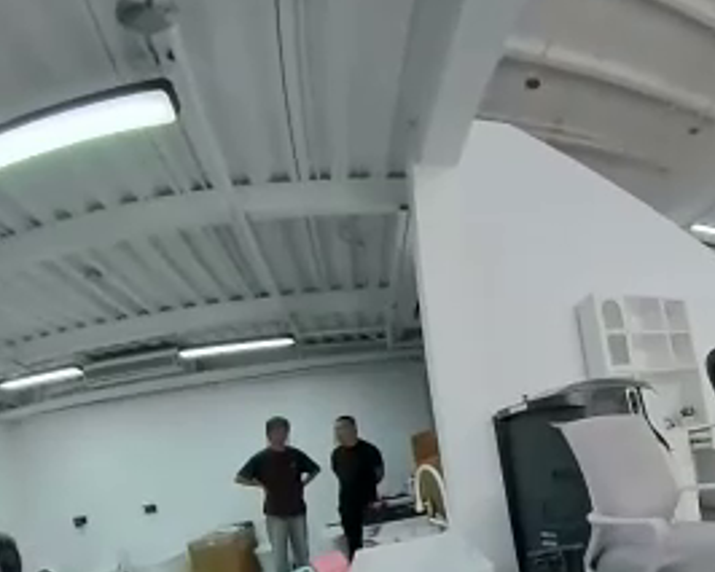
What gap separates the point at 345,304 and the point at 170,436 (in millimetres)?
2878

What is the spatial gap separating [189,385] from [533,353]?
168.67 inches

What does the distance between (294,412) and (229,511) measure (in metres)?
1.457

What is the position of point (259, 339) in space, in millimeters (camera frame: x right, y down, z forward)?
(-1011, 515, 4500)

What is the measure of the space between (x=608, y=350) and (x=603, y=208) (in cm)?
135.9

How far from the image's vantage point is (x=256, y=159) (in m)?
2.552

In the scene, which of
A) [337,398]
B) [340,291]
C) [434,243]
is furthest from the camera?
[337,398]

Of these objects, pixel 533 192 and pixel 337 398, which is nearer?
pixel 533 192

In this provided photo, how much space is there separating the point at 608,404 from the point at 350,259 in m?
2.689

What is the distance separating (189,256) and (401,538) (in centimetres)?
263.0

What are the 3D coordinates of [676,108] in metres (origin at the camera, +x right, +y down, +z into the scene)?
(4.201, -3.029, 4.916)

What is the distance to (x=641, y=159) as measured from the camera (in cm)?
596.9

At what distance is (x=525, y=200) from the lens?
3.138 metres

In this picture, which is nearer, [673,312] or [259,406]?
[673,312]

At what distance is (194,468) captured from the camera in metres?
4.988

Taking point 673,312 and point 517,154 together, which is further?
point 517,154

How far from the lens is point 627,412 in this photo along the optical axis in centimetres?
130.1

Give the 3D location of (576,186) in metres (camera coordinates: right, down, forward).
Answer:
(1.730, -0.944, 3.222)

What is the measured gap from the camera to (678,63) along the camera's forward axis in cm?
437.1

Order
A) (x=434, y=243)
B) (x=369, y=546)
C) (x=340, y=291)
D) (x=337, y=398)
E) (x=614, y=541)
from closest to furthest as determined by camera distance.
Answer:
(x=614, y=541)
(x=369, y=546)
(x=434, y=243)
(x=340, y=291)
(x=337, y=398)

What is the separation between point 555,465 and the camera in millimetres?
1309

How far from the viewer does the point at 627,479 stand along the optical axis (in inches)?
39.50

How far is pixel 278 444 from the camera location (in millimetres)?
3968
